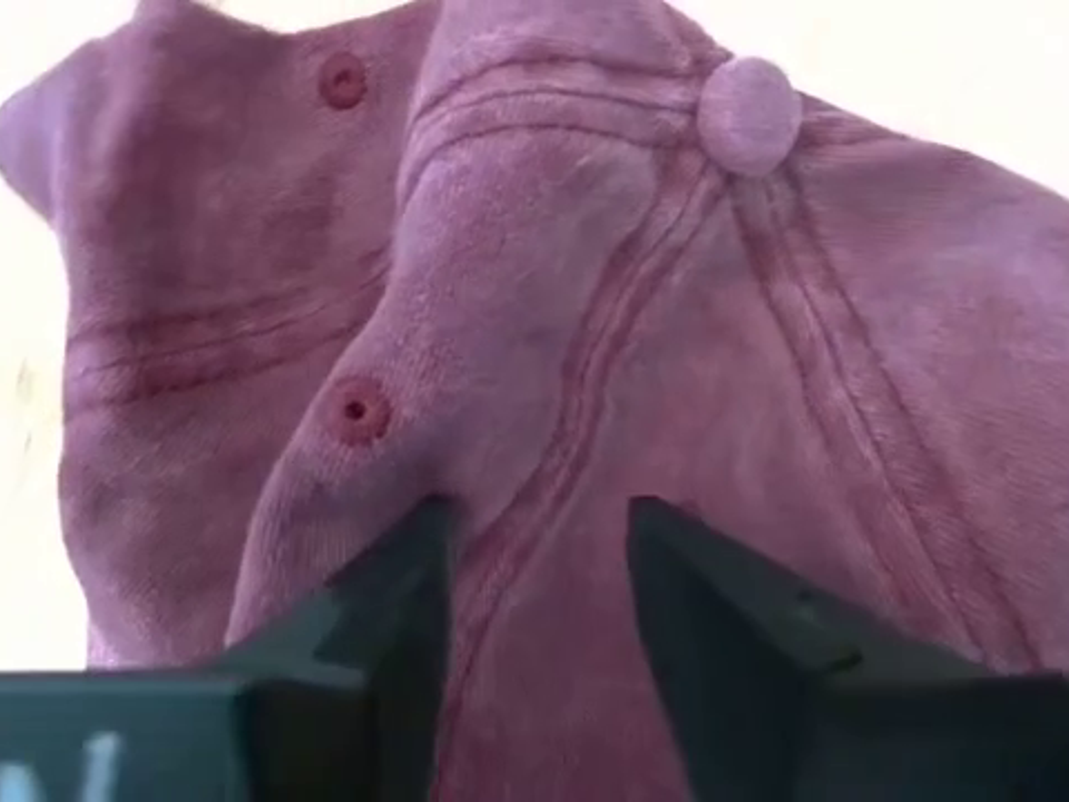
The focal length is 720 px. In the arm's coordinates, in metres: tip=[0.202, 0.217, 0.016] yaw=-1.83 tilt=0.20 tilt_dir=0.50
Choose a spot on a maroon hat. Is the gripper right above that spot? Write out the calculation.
Maroon hat: pixel (502, 263)
Going straight down, the gripper lands at: (546, 533)
Gap right in the image ≈ -0.006 m
Gap up in the image ≈ 0.041 m
Image right, in the arm's axes = (cos(yaw), sin(yaw)) = (cos(-1.83), sin(-1.83)) = (-0.256, -0.967)
Image up, in the arm's axes = (-sin(yaw), cos(yaw)) = (0.967, -0.256)
Move = gap right * image right + gap up * image up = -0.006 * (-0.256, -0.967) + 0.041 * (0.967, -0.256) = (0.041, -0.005) m
Goal = tip + move = (0.202, 0.217) + (0.041, -0.005) = (0.243, 0.212) m
Length of the move = sqrt(0.041^2 + (-0.005)^2) = 0.041 m
Lined up (within 0.02 m)? 0.041 >= 0.02, so no
